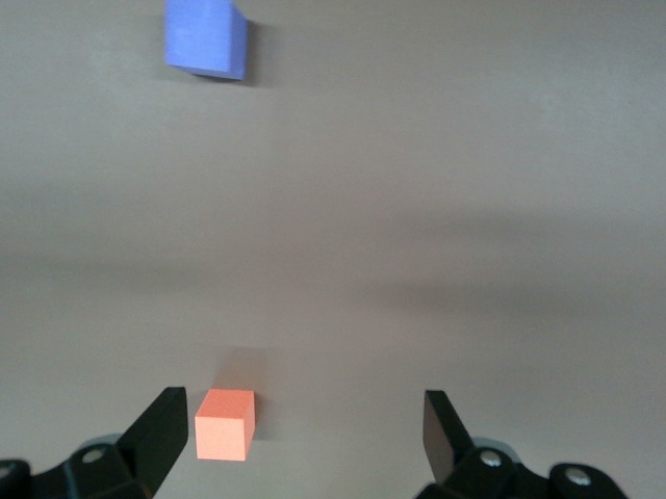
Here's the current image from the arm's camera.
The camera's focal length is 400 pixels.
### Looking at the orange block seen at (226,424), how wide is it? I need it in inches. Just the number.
3

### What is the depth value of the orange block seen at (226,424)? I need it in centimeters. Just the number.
49

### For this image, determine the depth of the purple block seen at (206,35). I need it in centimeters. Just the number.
37

